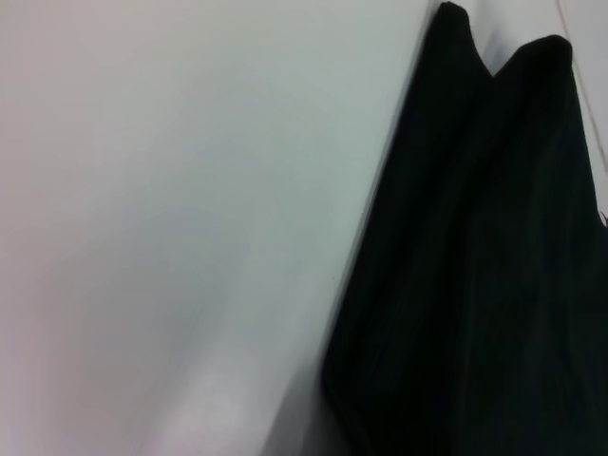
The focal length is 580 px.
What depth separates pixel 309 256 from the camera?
188 mm

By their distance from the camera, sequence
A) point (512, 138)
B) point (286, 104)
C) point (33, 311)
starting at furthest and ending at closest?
point (512, 138) → point (286, 104) → point (33, 311)

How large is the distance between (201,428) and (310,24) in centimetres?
12.7

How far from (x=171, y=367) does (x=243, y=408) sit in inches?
1.21

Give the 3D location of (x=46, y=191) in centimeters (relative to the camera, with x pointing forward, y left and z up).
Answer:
(12.5, 5.4, 0.8)

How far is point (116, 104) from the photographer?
13.6 cm

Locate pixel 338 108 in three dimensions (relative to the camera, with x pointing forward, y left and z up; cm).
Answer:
(19.8, -1.4, 4.2)

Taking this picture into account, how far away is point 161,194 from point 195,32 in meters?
0.044

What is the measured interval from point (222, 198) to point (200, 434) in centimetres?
6.5

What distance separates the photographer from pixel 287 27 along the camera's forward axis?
17.8 centimetres

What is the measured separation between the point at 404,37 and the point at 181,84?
0.359 feet

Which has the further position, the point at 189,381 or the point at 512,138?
the point at 512,138

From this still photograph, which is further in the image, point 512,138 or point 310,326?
point 512,138

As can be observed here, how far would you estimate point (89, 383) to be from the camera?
0.133 metres

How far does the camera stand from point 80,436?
132mm

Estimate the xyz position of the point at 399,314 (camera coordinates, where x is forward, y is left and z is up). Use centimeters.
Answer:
(21.3, -3.7, -3.1)

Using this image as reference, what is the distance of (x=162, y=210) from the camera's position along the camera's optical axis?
147mm

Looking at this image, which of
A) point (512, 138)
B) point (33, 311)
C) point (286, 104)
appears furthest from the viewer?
point (512, 138)

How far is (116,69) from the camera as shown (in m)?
0.135

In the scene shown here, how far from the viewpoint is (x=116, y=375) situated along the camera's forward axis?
5.44 inches

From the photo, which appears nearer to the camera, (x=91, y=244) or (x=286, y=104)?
(x=91, y=244)

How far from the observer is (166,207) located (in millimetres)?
148

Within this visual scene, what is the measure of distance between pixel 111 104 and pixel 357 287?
109 mm
